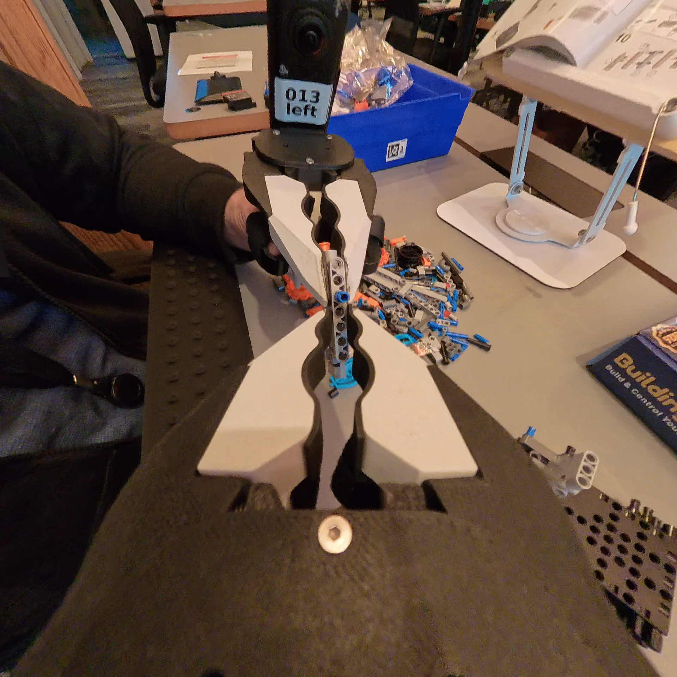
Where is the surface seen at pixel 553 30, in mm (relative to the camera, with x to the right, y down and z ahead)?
(205, -294, 271)

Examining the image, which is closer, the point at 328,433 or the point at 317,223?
the point at 317,223

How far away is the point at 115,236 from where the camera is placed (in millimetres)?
631

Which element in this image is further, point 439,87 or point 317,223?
point 439,87

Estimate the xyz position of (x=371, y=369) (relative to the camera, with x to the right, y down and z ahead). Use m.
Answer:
(0.011, 0.010, 0.094)

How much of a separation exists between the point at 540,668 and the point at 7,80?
45.6 centimetres

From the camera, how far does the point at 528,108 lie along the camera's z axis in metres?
0.354

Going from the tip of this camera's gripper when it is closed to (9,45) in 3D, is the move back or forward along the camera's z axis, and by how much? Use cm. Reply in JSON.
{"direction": "forward", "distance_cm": 25.4}

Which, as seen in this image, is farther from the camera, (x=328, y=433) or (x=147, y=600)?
(x=328, y=433)

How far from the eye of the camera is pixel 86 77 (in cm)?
360.9

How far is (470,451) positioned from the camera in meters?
0.068

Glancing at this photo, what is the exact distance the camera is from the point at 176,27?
1371mm

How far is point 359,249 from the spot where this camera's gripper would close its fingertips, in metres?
0.042

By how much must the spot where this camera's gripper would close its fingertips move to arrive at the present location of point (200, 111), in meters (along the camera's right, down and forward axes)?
(-0.310, -0.494, 0.486)

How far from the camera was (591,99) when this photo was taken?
0.869ft

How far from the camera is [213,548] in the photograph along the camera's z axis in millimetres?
47

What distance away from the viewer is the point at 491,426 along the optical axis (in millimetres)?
74

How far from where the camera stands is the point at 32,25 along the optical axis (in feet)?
1.457

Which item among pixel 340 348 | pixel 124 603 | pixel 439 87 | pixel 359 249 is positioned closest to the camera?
pixel 124 603

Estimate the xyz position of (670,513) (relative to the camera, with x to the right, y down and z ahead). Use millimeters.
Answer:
(249, 131, 213)

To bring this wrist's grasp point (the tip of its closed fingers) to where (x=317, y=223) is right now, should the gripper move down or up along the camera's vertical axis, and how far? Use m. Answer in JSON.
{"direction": "up", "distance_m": 0.073}

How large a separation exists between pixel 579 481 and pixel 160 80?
208.7 centimetres

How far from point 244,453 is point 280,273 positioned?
0.153 m

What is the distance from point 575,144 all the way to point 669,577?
104.77 inches

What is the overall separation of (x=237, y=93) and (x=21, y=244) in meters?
0.623

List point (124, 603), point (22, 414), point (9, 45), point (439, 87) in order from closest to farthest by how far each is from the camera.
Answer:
point (124, 603) → point (22, 414) → point (9, 45) → point (439, 87)

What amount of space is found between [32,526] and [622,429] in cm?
43.8
